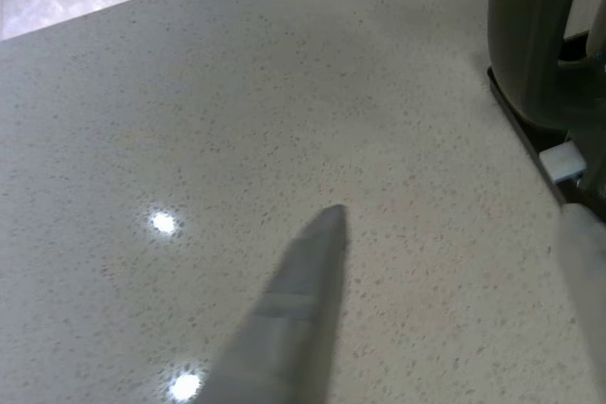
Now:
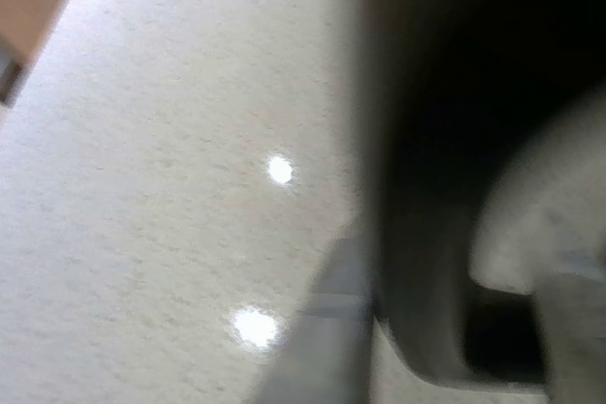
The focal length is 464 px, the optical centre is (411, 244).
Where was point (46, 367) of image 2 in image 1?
out of view
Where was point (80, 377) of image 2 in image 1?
out of view
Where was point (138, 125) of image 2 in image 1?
out of view
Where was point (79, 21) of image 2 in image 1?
out of view
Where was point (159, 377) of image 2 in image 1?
out of view
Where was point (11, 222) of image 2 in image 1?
out of view
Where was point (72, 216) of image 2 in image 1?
out of view
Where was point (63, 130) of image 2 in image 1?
out of view
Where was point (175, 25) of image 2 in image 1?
out of view
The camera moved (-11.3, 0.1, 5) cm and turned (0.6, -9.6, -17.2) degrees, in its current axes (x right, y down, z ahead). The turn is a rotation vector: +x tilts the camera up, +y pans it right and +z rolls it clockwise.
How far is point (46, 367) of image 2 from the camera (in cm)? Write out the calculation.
In image 1: out of view, so can't triangulate
Depth ≈ 26.0 cm
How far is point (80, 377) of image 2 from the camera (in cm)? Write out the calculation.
In image 1: out of view, so can't triangulate
Depth ≈ 25.5 cm
